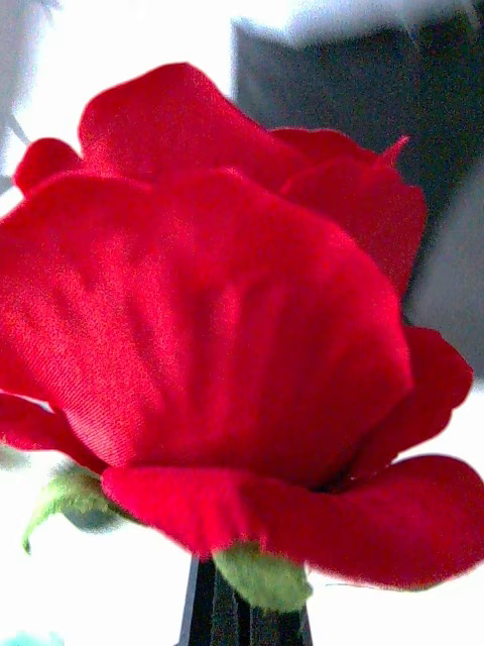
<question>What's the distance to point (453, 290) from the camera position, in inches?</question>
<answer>19.6 in</answer>
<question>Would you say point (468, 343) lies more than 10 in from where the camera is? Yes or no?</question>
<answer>yes</answer>
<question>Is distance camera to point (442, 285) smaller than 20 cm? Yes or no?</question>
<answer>no</answer>
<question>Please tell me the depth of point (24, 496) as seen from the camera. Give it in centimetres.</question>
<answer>44.6 cm</answer>
